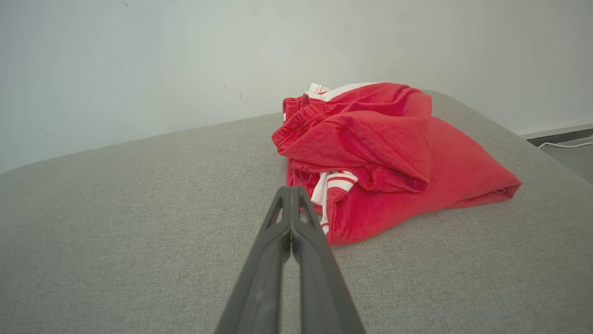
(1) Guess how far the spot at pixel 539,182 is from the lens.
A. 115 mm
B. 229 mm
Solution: B.
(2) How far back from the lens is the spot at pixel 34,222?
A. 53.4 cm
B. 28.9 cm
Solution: B.
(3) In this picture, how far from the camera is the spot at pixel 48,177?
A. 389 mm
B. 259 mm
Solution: A.
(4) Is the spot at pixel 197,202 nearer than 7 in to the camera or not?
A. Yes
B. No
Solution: B.
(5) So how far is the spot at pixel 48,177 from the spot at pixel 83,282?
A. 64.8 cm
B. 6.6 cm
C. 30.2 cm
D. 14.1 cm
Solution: C.
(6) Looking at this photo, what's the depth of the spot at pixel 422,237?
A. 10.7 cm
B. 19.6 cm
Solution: B.
